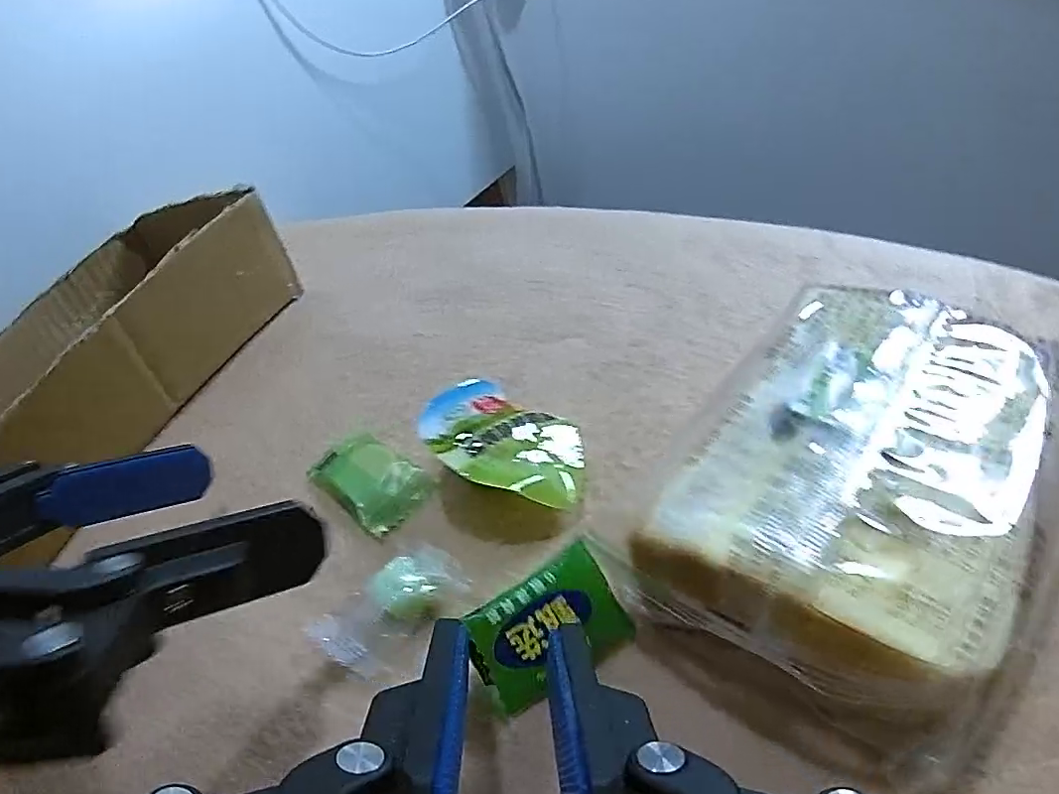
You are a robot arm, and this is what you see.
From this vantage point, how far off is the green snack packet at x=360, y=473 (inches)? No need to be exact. 7 in or so.
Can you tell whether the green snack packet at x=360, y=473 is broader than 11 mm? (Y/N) Y
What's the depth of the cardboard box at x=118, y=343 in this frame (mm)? I'd estimate 218 mm.
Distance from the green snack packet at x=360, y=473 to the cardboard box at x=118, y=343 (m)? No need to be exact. About 0.13 m, straight-line.
